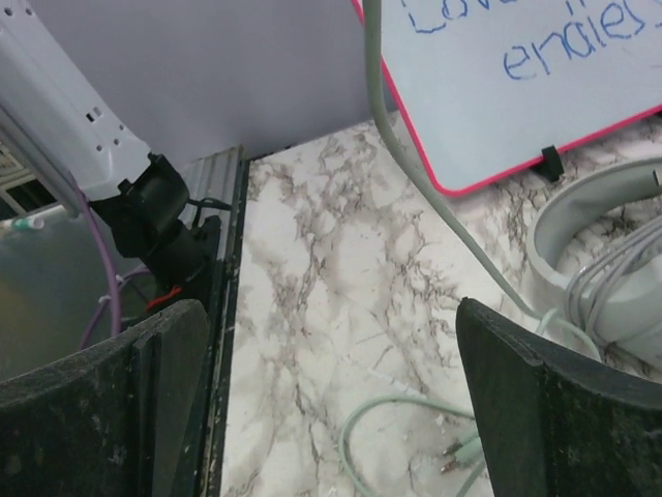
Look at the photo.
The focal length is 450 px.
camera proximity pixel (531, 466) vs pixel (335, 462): pixel (531, 466)
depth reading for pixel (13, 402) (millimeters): 69
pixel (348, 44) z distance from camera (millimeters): 670
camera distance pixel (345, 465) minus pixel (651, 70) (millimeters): -124
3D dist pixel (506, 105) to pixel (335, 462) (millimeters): 379
